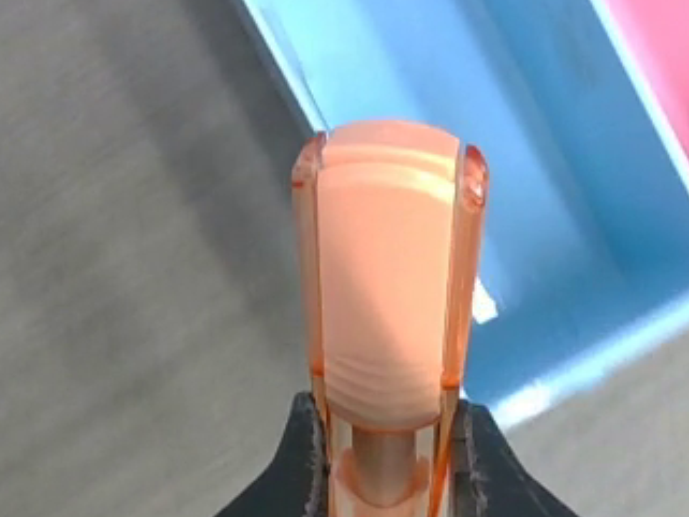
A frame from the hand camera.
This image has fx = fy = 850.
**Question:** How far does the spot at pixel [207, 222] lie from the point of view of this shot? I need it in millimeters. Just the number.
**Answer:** 260

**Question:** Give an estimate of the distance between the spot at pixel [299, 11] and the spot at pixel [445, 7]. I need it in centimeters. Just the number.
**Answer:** 4.5

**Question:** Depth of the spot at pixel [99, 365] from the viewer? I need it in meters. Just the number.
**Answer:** 0.255

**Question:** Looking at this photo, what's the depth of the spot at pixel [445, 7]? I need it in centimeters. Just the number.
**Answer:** 26.6

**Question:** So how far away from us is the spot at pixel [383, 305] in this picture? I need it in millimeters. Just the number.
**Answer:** 122

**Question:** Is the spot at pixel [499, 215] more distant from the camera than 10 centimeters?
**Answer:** Yes

